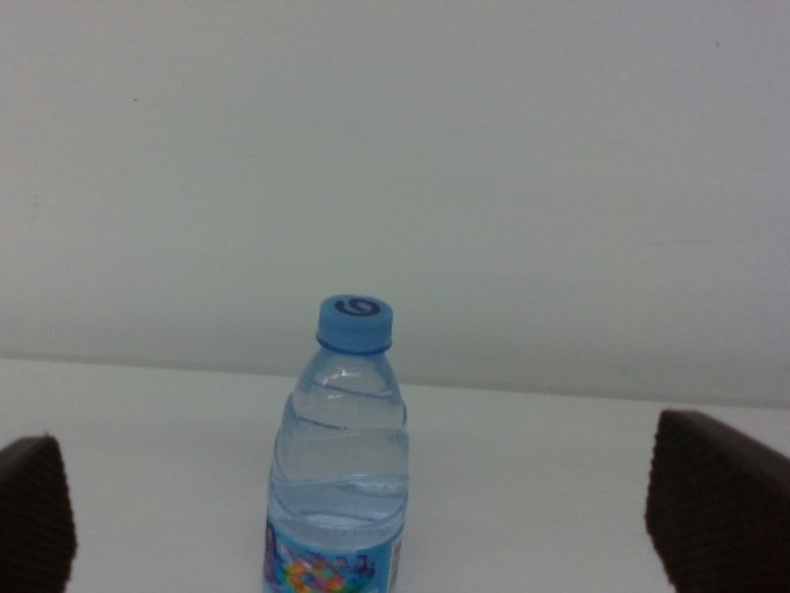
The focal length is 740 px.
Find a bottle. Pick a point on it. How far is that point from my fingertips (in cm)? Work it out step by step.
Where the fingertips would meet: at (368, 500), depth: about 11.9 cm
Bottle: at (339, 455), depth: about 35.0 cm
Ahead = object depth - fingertip depth = 35.0 - 11.9 = 23.1 cm
Right of the fingertips: about 0.1 cm
Down from the fingertips: about 4.1 cm
Total distance = sqrt(ahead^2 + right^2 + down^2) = sqrt(23.1^2 + 0.1^2 + 4.1^2) = 23.5 cm
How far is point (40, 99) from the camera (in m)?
0.59
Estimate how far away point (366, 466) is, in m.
0.35
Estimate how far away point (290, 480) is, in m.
0.35
